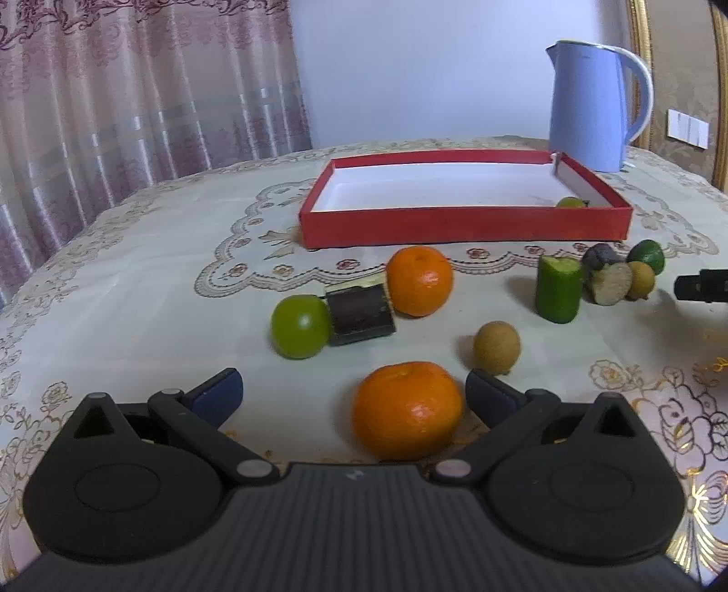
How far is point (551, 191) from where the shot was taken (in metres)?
0.341

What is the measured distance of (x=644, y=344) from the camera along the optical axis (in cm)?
14.8

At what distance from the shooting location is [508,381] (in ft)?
0.496

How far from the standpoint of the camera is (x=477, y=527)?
4.3 cm

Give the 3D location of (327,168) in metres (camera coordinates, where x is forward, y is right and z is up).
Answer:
(0.384, -0.033, 0.142)

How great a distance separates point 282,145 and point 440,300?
1245 millimetres

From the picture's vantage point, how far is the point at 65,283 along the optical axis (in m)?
0.309

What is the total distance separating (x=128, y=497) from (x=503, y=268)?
0.817 ft

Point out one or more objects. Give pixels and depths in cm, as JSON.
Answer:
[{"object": "small brown fruit", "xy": [495, 347], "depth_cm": 14.7}, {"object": "single green fruit", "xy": [570, 202], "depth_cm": 24.9}, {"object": "red box", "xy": [463, 223], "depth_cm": 25.5}]

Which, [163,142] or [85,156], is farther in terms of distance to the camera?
[163,142]

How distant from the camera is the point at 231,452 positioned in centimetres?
6.5

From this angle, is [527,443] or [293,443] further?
[293,443]

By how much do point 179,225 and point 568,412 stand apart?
44.3 cm

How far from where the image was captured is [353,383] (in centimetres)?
16.4

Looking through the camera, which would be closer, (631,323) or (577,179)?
(631,323)

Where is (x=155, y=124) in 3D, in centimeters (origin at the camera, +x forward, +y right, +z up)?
(76.3, -57.0, 46.8)

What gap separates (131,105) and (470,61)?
40.45 inches

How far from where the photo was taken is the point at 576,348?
0.524 ft
